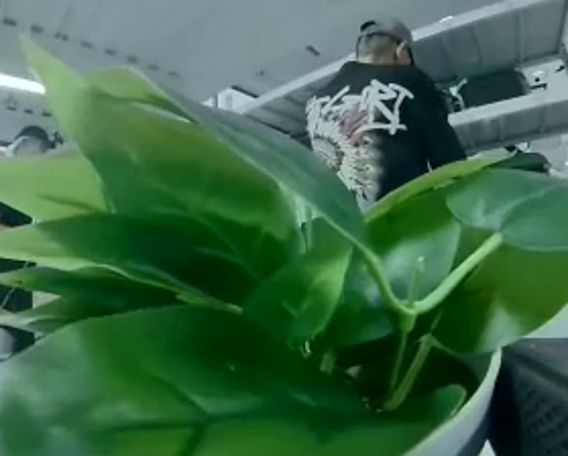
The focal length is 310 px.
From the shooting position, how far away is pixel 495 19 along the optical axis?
93.1 centimetres

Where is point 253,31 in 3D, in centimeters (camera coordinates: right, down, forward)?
(-30.5, -173.5, 241.2)

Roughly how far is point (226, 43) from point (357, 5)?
1243mm

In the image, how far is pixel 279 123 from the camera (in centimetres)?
207.8

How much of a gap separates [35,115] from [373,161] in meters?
4.684

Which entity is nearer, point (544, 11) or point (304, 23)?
point (544, 11)

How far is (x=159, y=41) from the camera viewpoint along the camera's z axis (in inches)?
95.97

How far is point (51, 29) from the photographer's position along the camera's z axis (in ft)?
6.551

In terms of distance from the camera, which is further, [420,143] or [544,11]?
[544,11]

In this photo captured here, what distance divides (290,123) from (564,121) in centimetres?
166.6

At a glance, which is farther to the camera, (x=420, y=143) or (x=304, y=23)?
(x=304, y=23)

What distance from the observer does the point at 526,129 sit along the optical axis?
1148 millimetres

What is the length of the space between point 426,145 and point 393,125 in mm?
97

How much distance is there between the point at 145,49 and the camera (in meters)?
2.525

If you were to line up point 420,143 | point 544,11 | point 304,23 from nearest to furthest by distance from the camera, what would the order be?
point 420,143 < point 544,11 < point 304,23

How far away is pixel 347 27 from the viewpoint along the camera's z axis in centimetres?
235.2

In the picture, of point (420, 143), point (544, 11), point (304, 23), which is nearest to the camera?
point (420, 143)

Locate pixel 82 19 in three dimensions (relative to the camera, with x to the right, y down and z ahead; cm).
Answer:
(-170.7, -164.4, 197.2)

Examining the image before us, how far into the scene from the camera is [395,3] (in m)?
1.974

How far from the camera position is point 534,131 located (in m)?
1.181

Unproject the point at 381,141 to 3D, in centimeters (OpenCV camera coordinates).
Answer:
(23.2, -20.4, 68.6)

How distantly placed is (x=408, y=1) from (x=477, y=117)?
162.3 centimetres

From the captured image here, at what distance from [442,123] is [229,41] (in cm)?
253.0
